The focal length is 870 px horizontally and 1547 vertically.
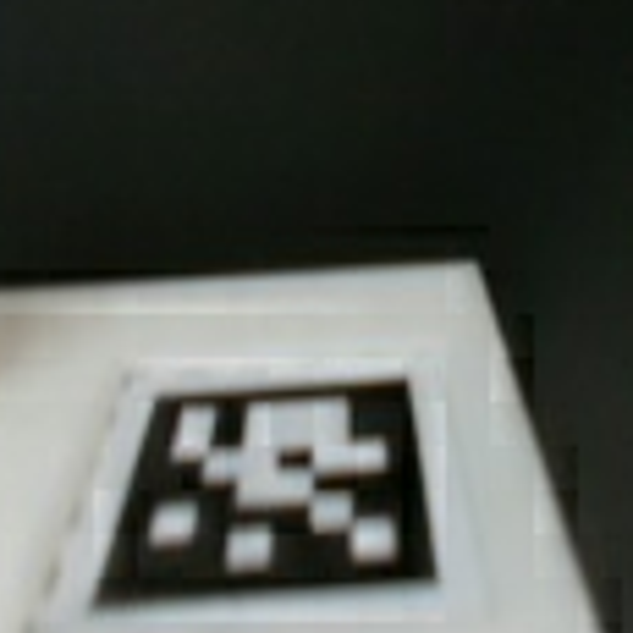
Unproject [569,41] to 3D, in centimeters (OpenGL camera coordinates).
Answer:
(2.8, 1.7, -9.6)

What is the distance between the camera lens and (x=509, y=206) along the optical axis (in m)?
0.10

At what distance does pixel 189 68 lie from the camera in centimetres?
9.6

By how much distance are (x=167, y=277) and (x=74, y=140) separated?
0.51 inches

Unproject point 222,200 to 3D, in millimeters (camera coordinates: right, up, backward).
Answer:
(-10, 7, -98)

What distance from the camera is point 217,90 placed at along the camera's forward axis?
0.10 m

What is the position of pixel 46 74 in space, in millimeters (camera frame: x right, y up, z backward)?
(-29, 15, -95)

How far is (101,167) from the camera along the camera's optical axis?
9.7 cm

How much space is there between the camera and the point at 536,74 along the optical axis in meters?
0.10

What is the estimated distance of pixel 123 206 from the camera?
0.321 ft

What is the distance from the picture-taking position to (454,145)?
0.10 meters

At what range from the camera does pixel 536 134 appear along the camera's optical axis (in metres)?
0.10

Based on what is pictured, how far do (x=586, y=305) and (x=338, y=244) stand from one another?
30 millimetres

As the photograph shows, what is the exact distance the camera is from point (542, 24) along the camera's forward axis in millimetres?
96

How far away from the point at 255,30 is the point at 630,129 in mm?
43

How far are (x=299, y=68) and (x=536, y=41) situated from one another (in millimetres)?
26

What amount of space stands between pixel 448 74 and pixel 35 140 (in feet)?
0.15
